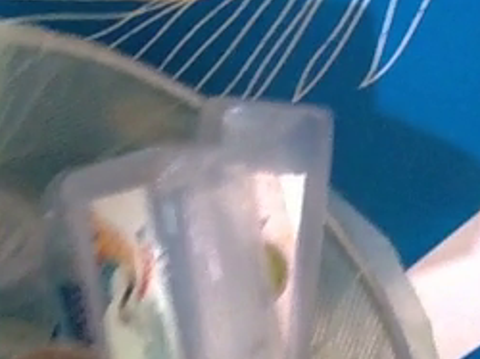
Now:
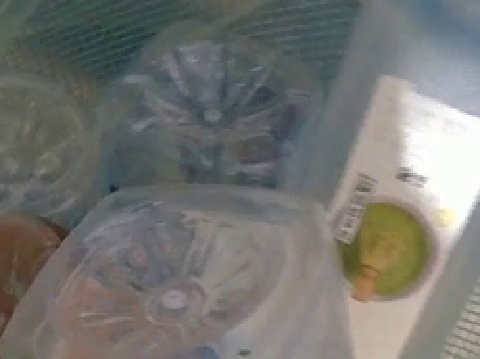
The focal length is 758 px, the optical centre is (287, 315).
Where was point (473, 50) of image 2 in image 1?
[280, 140]
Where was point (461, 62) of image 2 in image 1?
[275, 147]
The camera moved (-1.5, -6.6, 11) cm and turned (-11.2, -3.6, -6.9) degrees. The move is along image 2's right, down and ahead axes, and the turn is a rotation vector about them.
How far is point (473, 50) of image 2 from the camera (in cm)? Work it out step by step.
Same point in image 1: (280, 140)
Lens distortion: small
Corrected for the turn = (280, 140) rotated by (11.2, 3.6, 6.9) degrees = (361, -23)
Parallax in x = 361 - 473 = -112 px
Pixels from centre = 361 - 287 = 74 px
Depth = (focal length * move right - pixels from centre * move ahead) / parallax = (758 * (-1.5) - 74 * 11) / (-112) = (-1137 - 814) / (-112) = -1951 / (-112) = 17.4 cm
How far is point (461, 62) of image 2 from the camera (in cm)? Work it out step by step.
Same point in image 1: (275, 147)
Lens distortion: small
Corrected for the turn = (275, 147) rotated by (11.2, 3.6, 6.9) degrees = (354, -15)
Parallax in x = 354 - 461 = -107 px
Pixels from centre = 354 - 287 = 67 px
Depth = (focal length * move right - pixels from centre * move ahead) / parallax = (758 * (-1.5) - 67 * 11) / (-107) = (-1137 - 737) / (-107) = -1874 / (-107) = 17.5 cm
